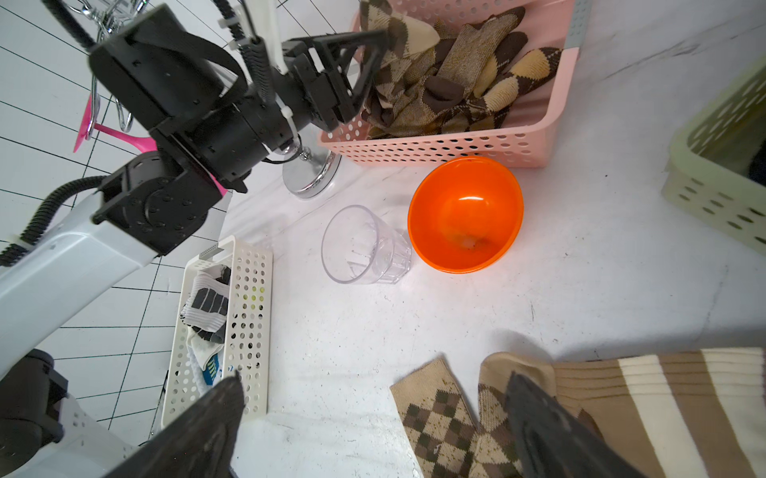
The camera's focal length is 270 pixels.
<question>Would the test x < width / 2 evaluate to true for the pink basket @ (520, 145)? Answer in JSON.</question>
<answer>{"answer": "no"}</answer>
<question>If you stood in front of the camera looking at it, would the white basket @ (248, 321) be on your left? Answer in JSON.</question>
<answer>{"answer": "no"}</answer>
